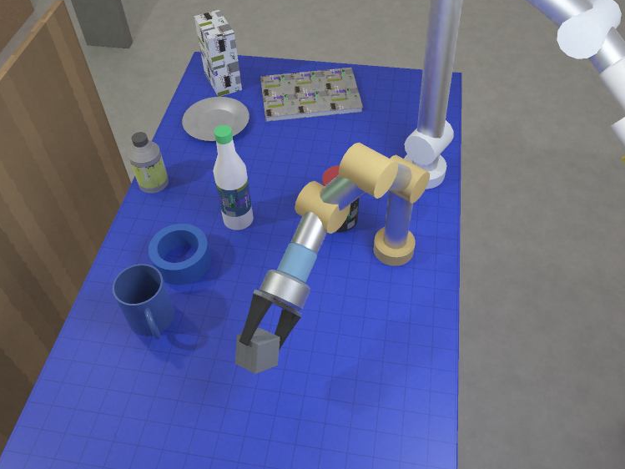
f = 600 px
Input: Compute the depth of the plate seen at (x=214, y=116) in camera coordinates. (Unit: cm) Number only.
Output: 138.5
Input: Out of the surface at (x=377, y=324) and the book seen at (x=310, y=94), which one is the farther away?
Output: book seen at (x=310, y=94)
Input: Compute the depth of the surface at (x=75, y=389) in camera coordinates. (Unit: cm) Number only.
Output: 97.0
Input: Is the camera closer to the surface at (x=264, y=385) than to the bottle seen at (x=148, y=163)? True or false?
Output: true
